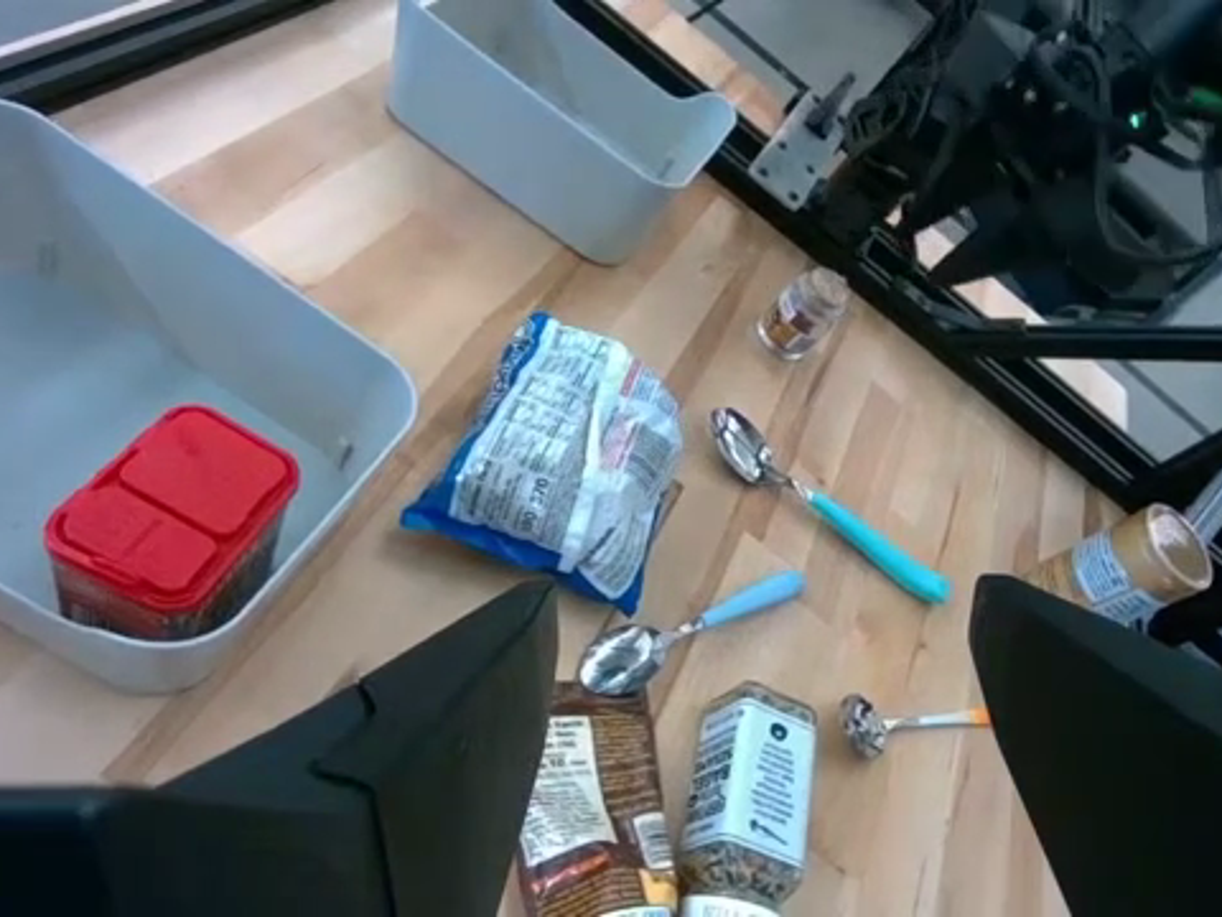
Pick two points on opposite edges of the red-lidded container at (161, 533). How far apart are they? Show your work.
Physical size ≈ 7.8 cm
Edge pixels: (84, 623), (266, 441)
Size in pixels = √((266 − 84)² + (623 − 441)²) = 257 px
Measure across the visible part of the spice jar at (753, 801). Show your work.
Physical size ≈ 5.3 cm
Edge pixels: (690, 796), (809, 807)
Size in pixels = √((809 − 690)² + (807 − 796)²) = 120 px
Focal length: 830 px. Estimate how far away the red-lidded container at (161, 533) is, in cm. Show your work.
Distance = focal length × physical size ÷ size in pixels = 830 × 7.8 ÷ 257 = 25.2 cm
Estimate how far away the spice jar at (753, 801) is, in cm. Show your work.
Distance = focal length × physical size ÷ size in pixels = 830 × 5.3 ÷ 120 = 36.7 cm
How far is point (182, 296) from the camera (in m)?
0.334
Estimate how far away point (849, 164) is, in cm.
62.4
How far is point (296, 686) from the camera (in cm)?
32.5
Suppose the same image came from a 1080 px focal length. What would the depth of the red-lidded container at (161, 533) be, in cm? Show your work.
Distance = focal length × physical size ÷ size in pixels = 1080 × 7.8 ÷ 257 = 32.8 cm
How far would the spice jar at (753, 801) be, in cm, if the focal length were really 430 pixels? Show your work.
Distance = focal length × physical size ÷ size in pixels = 430 × 5.3 ÷ 120 = 19.0 cm
